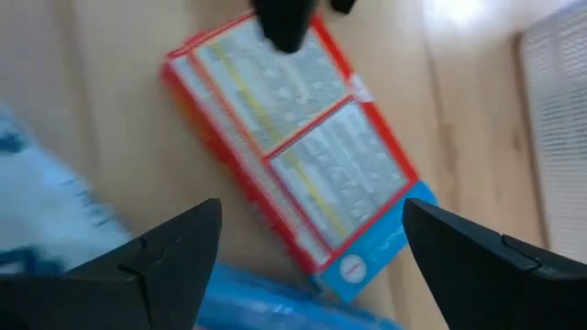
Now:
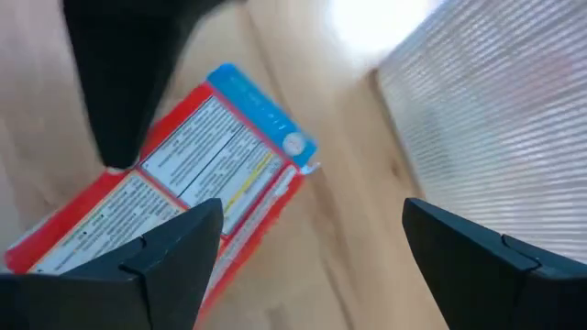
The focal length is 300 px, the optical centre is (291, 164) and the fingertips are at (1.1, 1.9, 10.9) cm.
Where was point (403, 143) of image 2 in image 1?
[531, 115]
